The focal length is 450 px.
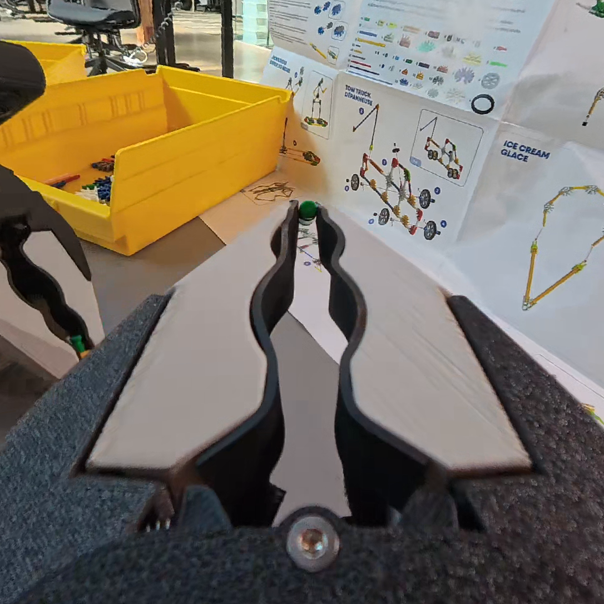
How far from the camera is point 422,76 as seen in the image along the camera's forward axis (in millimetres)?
382

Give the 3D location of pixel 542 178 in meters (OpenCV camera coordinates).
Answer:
(0.186, -0.097, 0.332)

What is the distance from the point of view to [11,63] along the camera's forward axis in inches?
8.21

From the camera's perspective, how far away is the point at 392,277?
0.10m

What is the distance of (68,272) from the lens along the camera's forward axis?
0.27 m

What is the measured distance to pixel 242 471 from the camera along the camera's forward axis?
0.07 metres

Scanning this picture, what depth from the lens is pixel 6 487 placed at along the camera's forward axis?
65mm

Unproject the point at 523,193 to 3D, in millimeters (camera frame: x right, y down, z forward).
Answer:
(178, -88, 345)

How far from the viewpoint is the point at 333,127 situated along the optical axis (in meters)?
0.48

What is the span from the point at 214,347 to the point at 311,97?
482mm

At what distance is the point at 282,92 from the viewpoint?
53.1 cm

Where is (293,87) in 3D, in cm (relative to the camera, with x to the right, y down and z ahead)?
(-0.9, -26.6, 52.5)

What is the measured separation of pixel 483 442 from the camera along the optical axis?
0.07 m

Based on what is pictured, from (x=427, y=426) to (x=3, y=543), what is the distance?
0.192 feet
